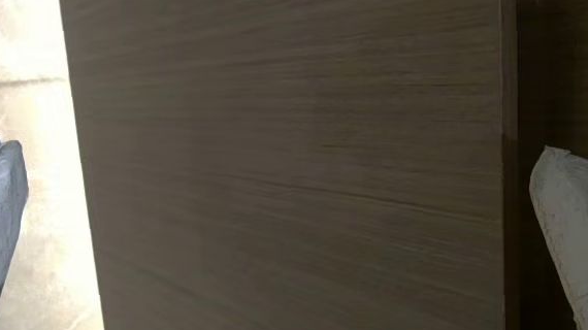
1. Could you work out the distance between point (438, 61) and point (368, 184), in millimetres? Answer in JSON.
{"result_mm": 34}
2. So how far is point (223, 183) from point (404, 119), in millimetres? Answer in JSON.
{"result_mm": 78}
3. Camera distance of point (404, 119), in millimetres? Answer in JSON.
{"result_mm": 154}
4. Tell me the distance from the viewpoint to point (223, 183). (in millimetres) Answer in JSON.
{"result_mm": 214}
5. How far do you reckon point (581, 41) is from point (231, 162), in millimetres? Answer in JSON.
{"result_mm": 108}
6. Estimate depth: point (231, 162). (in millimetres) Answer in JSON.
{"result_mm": 208}
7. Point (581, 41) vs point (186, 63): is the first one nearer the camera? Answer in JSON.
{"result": true}
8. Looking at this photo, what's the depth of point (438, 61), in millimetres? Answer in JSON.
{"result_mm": 147}
